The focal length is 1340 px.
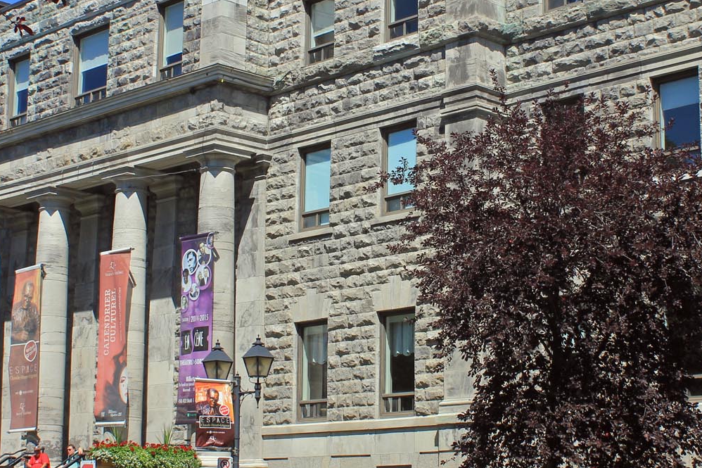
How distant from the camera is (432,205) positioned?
22.1 m

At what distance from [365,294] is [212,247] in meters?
4.05

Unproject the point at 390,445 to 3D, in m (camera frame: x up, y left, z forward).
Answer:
(-4.59, -0.86, 29.25)

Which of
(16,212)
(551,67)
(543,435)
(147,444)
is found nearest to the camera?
(543,435)

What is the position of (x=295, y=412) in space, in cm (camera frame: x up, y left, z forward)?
(-417, 129, 3152)

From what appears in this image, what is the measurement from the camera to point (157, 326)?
113ft

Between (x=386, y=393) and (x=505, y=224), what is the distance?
32.2 ft

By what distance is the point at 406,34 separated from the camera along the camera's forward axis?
30927mm

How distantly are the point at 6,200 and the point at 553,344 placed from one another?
2178 cm

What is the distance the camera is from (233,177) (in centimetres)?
3283

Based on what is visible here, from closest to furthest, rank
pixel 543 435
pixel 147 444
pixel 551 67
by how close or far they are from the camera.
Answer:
pixel 543 435 < pixel 551 67 < pixel 147 444

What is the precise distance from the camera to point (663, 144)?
84.4 ft

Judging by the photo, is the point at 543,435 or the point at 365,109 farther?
the point at 365,109

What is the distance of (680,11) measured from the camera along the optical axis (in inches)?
1015

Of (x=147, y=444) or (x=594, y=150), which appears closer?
(x=594, y=150)

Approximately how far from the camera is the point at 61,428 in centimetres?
3647

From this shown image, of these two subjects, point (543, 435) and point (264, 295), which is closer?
point (543, 435)

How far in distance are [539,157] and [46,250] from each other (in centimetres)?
1929

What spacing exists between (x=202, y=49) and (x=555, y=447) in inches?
645

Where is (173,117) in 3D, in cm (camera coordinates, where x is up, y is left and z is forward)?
(291, 442, 3351)

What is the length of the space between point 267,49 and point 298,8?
4.45 ft

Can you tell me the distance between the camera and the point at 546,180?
20918 millimetres

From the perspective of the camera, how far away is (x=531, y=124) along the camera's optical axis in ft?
74.8
